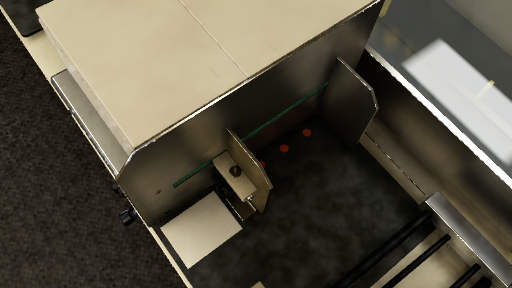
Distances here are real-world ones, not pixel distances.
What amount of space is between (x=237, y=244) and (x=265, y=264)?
82mm

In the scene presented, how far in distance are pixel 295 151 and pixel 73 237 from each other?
1.227 metres

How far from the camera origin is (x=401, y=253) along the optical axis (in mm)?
1055

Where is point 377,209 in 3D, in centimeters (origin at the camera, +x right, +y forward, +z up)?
(30.9, 110.1, -16.7)

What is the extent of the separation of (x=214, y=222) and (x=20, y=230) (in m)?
1.260

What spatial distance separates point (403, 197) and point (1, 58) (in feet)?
7.069

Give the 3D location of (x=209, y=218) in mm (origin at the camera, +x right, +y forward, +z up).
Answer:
(-115, 1070, -184)

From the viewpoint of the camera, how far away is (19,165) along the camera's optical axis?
202.5 cm

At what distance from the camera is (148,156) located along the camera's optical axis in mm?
777

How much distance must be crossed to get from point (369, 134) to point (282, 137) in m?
0.248

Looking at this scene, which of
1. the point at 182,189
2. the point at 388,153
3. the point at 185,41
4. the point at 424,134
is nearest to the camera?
the point at 185,41

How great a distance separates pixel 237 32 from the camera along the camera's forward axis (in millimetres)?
859

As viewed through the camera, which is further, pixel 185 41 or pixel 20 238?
pixel 20 238

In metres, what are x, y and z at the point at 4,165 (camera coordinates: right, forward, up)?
(-1.175, 2.022, -0.100)

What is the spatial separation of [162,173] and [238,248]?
296 mm

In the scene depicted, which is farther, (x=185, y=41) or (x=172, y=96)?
(x=185, y=41)

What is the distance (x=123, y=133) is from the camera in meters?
0.754

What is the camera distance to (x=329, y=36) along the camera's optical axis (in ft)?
2.900

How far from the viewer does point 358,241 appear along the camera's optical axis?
1.063m

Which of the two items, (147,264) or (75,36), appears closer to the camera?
(75,36)

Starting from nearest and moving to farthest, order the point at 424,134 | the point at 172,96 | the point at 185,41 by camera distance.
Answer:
the point at 172,96 < the point at 185,41 < the point at 424,134

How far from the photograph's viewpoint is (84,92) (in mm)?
979

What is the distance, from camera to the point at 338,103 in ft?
3.582
